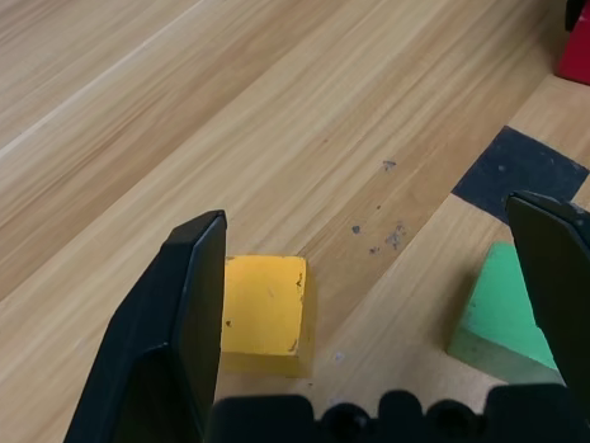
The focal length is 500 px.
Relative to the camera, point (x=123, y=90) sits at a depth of three hundred twelve millimetres.
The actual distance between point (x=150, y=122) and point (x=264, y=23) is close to one hundred four millimetres.
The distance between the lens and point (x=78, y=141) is two hundred ninety-five millimetres.
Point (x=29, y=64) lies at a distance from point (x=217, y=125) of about one hundred forty-seven millimetres.
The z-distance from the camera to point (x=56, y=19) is three hundred fifty-three millimetres.
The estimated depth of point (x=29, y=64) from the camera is three hundred thirty-two millimetres.
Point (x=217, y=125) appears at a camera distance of two hundred ninety-two millimetres.
